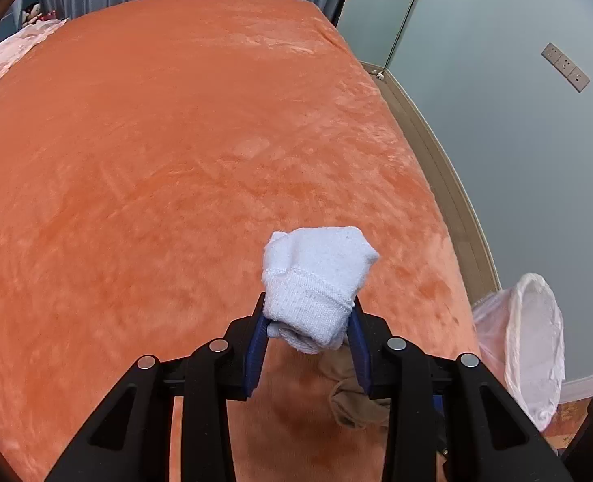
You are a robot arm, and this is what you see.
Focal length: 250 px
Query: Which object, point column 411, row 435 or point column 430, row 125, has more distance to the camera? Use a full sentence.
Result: In this photo, of point column 411, row 435 and point column 430, row 125, the more distant one is point column 430, row 125.
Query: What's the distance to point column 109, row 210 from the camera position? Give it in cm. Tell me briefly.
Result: Point column 109, row 210 is at a depth of 18.5 cm.
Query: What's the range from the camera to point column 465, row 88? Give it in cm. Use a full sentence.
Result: The camera sees point column 465, row 88 at a depth of 87.9 cm.
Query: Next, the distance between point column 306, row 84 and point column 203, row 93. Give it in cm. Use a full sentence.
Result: distance from point column 306, row 84 to point column 203, row 93 is roughly 15.9 cm
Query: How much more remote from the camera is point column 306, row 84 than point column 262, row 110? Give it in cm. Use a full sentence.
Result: Measured from the camera, point column 306, row 84 sits behind point column 262, row 110 by 5.2 cm.
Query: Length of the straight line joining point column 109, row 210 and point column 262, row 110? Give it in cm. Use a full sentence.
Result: Point column 262, row 110 lies at a distance from point column 109, row 210 of about 21.3 cm.
